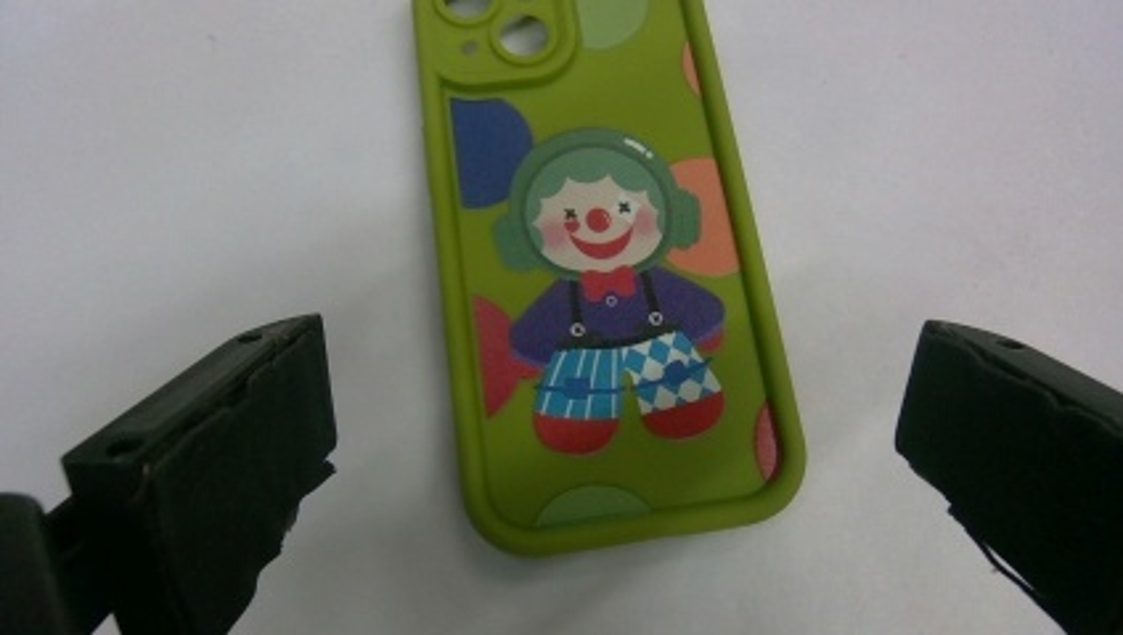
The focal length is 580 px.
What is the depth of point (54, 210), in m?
0.144
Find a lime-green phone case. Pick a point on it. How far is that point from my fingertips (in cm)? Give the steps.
Where the fingertips would meet: at (610, 356), depth ≈ 11.4 cm
Lime-green phone case: at (629, 435), depth ≈ 12.6 cm
Forward = object depth − fingertip depth = 12.6 − 11.4 = 1.2 cm
Right of the fingertips ≈ 0.5 cm
Down from the fingertips ≈ 1.8 cm
Distance = √(forward² + right² + down²) = √(1.2² + 0.5² + 1.8²) = 2.2 cm
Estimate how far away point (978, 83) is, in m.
0.158
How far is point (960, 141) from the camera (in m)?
0.154
